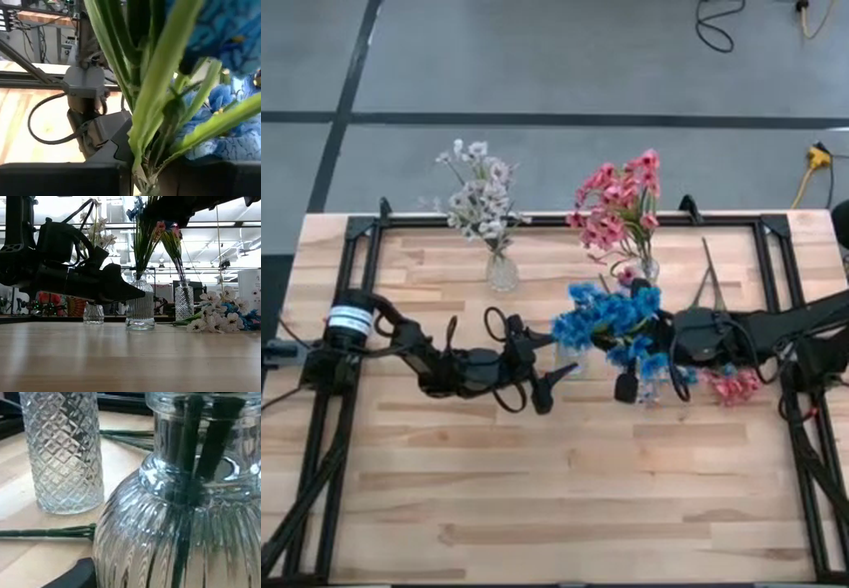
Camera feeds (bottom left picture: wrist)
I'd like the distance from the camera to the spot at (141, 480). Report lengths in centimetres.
roughly 9.5 cm
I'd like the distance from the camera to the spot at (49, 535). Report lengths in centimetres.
roughly 26.6 cm
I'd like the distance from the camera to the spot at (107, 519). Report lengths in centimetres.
roughly 10.0 cm
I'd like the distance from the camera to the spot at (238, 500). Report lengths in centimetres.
roughly 8.6 cm
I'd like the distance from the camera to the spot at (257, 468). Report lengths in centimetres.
roughly 9.0 cm
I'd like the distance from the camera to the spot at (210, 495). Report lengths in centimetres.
roughly 8.6 cm
